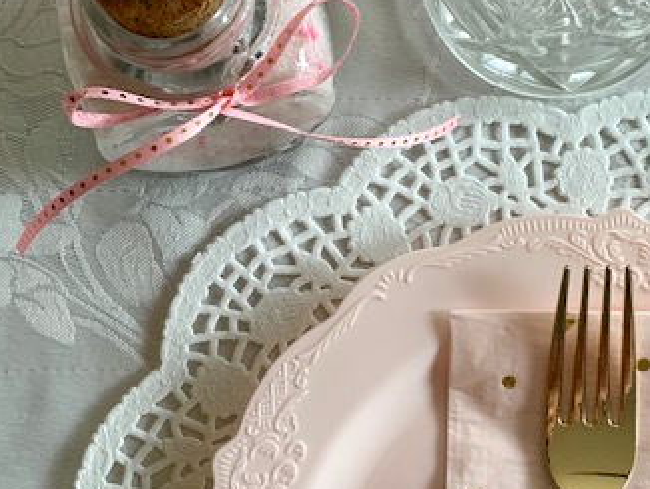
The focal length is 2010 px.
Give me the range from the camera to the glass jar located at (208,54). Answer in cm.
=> Approx. 55.2 centimeters.
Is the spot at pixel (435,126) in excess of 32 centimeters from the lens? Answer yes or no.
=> Yes.
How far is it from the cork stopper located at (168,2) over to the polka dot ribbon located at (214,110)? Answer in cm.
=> Approx. 4.8 centimeters.
